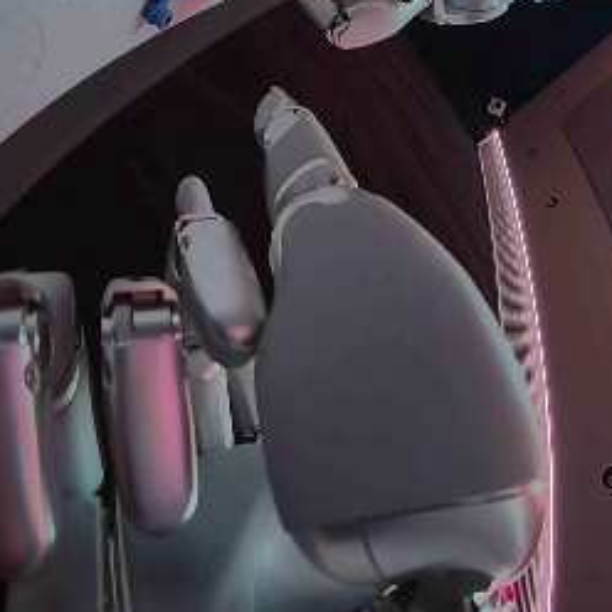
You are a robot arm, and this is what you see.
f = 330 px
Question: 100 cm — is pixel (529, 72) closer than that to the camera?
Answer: no

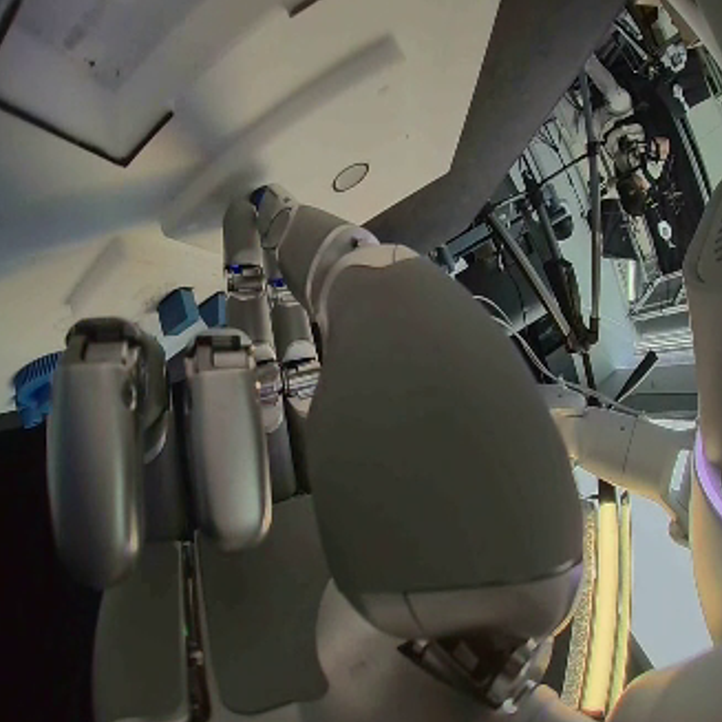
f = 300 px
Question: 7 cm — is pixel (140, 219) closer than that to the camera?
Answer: no

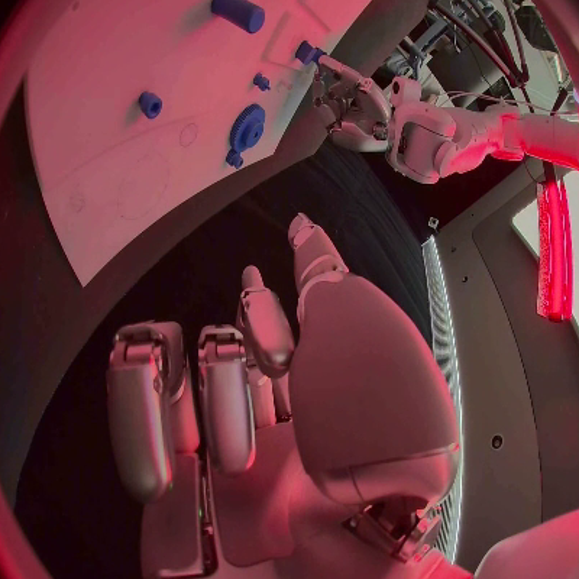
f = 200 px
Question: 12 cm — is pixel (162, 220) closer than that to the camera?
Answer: no

